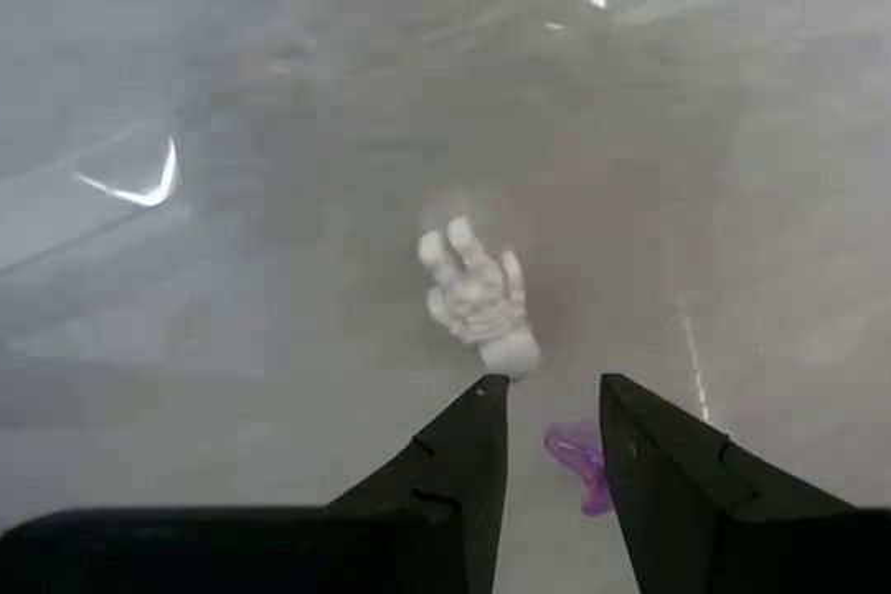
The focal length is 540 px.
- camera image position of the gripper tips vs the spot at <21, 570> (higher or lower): Higher
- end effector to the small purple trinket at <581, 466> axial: 2.3 cm
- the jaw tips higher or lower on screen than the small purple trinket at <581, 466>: Higher
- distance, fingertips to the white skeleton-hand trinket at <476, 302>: 2.6 cm
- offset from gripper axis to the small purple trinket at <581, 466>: Right 1.0 cm, down 3.4 cm
